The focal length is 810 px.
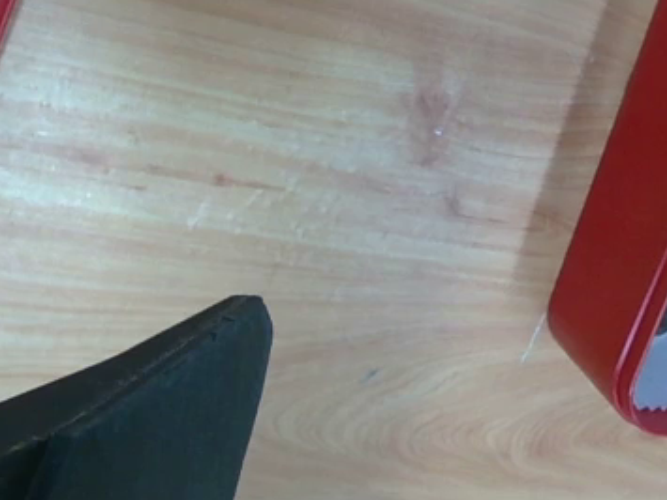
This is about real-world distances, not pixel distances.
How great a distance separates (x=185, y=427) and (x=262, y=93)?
15.1 centimetres

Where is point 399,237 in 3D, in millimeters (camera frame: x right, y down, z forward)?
(23, -4, 279)

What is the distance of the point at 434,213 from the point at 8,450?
0.205m

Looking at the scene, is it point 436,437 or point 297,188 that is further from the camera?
point 436,437

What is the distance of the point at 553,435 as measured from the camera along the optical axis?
32.5 cm

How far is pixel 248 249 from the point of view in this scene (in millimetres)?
271

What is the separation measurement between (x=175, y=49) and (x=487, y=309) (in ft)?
0.454

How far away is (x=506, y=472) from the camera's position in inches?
12.89

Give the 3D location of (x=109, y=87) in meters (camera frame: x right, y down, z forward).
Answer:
(-0.061, -0.046, 0.245)

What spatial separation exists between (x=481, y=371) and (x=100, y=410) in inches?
8.83

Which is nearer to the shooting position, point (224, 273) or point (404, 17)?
point (404, 17)

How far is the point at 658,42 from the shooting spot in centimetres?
25.5

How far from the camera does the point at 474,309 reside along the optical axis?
29.5cm

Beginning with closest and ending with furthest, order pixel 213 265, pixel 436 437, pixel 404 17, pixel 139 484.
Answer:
pixel 139 484
pixel 404 17
pixel 213 265
pixel 436 437

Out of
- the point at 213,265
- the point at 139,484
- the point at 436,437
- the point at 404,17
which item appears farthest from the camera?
the point at 436,437

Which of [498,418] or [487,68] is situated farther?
[498,418]

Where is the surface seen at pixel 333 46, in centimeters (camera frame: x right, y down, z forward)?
(0.1, -6.2, 25.0)

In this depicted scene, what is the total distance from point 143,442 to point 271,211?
164 mm

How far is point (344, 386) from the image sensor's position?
297 millimetres

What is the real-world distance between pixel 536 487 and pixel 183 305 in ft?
0.543

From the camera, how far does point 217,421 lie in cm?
13.1

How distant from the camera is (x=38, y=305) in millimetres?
267

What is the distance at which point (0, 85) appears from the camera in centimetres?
24.1
